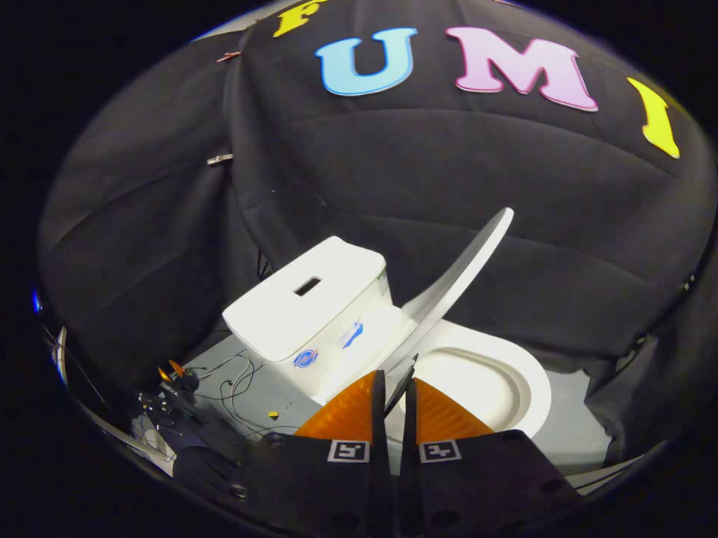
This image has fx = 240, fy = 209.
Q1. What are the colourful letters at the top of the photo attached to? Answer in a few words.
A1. The black curtain

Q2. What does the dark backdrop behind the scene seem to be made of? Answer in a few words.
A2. Black fabric

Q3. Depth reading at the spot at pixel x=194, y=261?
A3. about 96.7 cm

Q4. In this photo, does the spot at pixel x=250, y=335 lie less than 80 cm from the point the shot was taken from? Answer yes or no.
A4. yes

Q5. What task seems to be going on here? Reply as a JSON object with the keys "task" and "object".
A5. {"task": "moving the gripper towards the toilet, perhaps to handle its raised lid or seat", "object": "white toilet"}

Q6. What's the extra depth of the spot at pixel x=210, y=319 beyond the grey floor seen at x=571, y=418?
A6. about 68.1 cm

